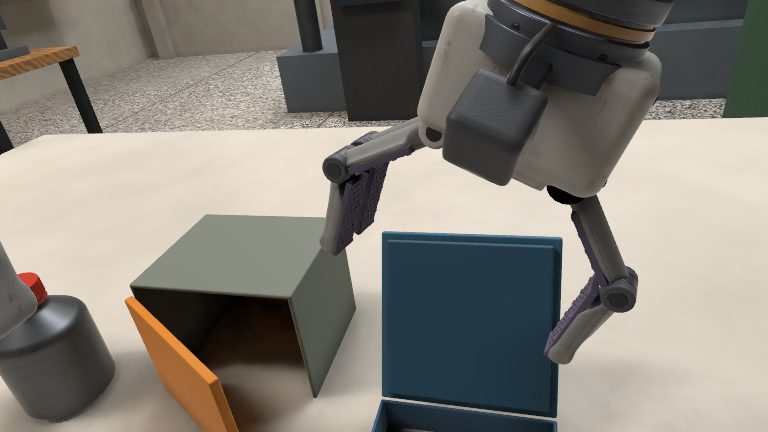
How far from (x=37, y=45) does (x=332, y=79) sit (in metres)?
3.982

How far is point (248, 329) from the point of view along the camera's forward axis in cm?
56.4

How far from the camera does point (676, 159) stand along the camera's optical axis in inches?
31.91

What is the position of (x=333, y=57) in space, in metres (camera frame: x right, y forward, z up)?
(-0.377, 3.755, 1.184)

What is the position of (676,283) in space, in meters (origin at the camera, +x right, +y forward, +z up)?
(0.320, 0.550, -0.074)

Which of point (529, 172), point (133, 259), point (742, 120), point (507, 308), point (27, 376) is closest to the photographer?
point (529, 172)

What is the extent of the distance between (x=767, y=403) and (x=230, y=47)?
285.72 inches

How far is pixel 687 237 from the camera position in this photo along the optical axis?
62.2cm

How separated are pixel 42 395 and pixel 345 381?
278 mm

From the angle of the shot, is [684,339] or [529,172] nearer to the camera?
[529,172]

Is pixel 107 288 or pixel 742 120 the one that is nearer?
pixel 107 288

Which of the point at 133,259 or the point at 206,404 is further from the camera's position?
the point at 133,259

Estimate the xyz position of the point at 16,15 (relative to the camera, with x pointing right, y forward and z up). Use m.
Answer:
(-3.922, 5.364, 2.140)

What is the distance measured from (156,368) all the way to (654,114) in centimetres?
337.7

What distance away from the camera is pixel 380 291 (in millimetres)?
598

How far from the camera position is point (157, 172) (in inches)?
40.26

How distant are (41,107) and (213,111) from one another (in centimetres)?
231.0

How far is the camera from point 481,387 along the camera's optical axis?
39.3 centimetres

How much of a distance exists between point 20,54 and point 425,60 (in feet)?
8.161

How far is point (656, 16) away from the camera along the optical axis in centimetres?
17.2

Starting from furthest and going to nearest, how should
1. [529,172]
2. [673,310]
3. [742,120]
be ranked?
[742,120], [673,310], [529,172]

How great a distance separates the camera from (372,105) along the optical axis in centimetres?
360.3

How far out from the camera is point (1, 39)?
9.212ft
